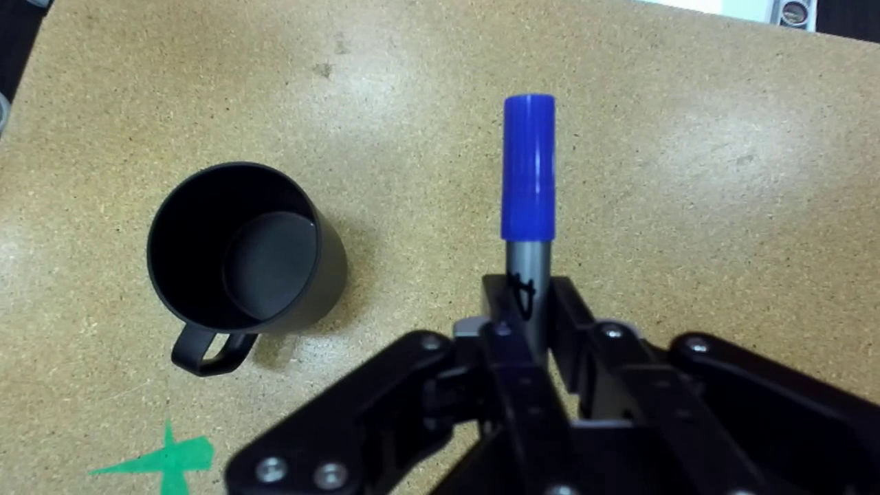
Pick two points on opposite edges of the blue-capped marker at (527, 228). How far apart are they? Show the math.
Real size ≈ 1.7 cm
Opposite edges: (501, 228), (554, 228)
Apparent size = 554 − 501 = 53 px
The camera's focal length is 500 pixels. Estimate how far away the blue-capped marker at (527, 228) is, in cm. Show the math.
Distance from the camera = focal length × real size / apparent size = 500 × 1.7 / 53 = 16.0 cm
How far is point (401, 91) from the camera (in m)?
0.365
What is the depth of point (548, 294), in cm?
16.2
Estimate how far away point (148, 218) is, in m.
0.346
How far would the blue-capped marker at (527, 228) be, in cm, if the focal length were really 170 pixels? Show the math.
Distance from the camera = focal length × real size / apparent size = 170 × 1.7 / 53 = 5.5 cm
